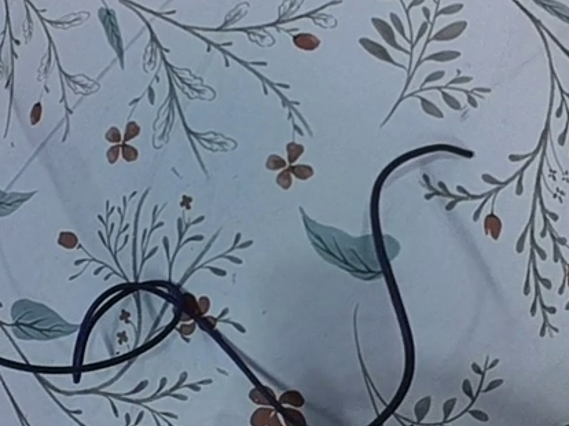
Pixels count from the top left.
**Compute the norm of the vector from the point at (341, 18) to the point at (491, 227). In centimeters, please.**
roughly 7cm

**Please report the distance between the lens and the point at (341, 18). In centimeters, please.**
roughly 13cm

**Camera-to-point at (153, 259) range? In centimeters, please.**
roughly 13cm

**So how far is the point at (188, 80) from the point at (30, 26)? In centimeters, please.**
roughly 8cm

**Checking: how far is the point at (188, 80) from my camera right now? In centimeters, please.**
roughly 14cm

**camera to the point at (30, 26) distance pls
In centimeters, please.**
roughly 16cm

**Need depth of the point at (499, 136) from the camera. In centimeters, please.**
roughly 12cm

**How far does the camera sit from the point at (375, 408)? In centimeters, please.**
roughly 12cm

